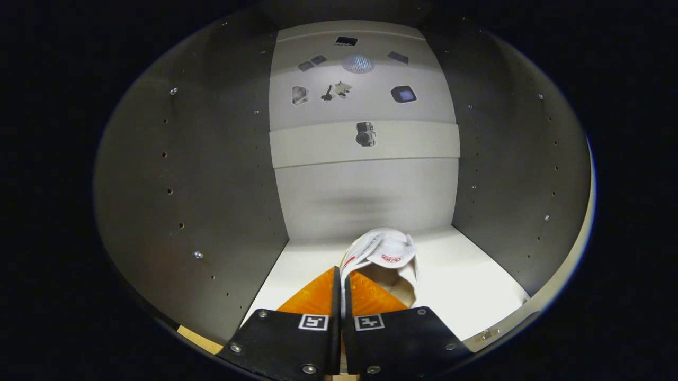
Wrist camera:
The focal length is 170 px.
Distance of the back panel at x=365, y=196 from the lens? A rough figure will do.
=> 29 cm.
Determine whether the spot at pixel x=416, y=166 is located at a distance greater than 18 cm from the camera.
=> Yep.
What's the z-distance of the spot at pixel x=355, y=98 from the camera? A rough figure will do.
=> 25 cm.
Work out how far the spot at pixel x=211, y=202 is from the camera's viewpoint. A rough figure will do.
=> 13 cm.
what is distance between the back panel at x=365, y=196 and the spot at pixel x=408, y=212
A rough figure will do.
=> 9 cm.
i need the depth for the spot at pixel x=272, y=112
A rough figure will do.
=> 25 cm.
